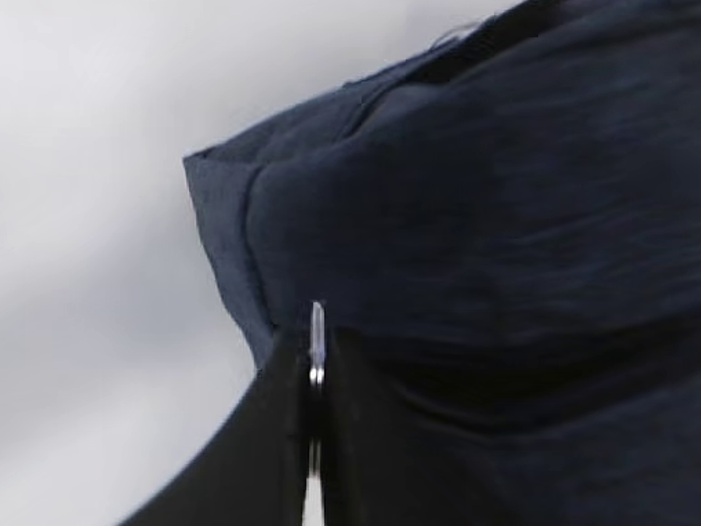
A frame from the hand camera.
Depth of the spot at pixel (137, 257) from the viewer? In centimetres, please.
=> About 26.4 centimetres.
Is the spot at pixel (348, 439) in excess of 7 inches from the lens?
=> No.
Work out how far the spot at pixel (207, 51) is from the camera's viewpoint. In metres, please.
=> It's 0.277 metres away.
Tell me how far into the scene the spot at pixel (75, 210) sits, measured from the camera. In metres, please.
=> Roughly 0.257 metres from the viewpoint.
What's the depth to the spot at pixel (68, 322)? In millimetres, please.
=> The depth is 254 millimetres.
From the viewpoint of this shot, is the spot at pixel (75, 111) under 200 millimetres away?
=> No.
